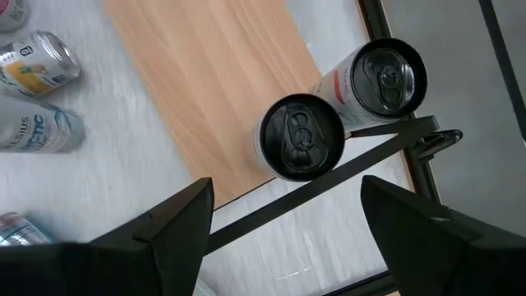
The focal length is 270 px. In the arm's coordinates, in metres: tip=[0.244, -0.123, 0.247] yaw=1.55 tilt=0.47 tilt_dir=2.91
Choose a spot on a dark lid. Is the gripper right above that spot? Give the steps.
Dark lid: at (302, 136)
Spot straight below the gripper: (250, 182)
Offset right in the image ≈ 0.021 m
Offset up in the image ≈ 0.031 m
Image right, in the arm's axes = (cos(yaw), sin(yaw)) = (cos(1.55), sin(1.55)) = (0.021, 1.000)
Image up, in the arm's axes = (-sin(yaw), cos(yaw)) = (-1.000, 0.021)
Move = offset right × image right + offset up × image up = 0.021 × (0.021, 1.000) + 0.031 × (-1.000, 0.021) = (-0.031, 0.022) m
Target = tip + move = (0.244, -0.123) + (-0.031, 0.022) = (0.213, -0.101) m
Length of the move = √((-0.031)² + 0.022²) = 0.038 m
Lined up (within 0.02 m)? 0.038 ≥ 0.02, so no
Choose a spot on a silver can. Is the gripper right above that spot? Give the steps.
Silver can: at (20, 233)
Spot straight below the gripper: (250, 182)
Offset right in the image ≈ -0.251 m
Offset up in the image ≈ -0.056 m
Image right, in the arm's axes = (cos(yaw), sin(yaw)) = (cos(1.55), sin(1.55)) = (0.021, 1.000)
Image up, in the arm's axes = (-sin(yaw), cos(yaw)) = (-1.000, 0.021)
Move = offset right × image right + offset up × image up = -0.251 × (0.021, 1.000) + (-0.056) × (-1.000, 0.021) = (0.051, -0.252) m
Target = tip + move = (0.244, -0.123) + (0.051, -0.252) = (0.295, -0.375) m
Length of the move = √(0.051² + (-0.252)²) = 0.257 m
Lined up (within 0.02 m)? 0.257 ≥ 0.02, so no
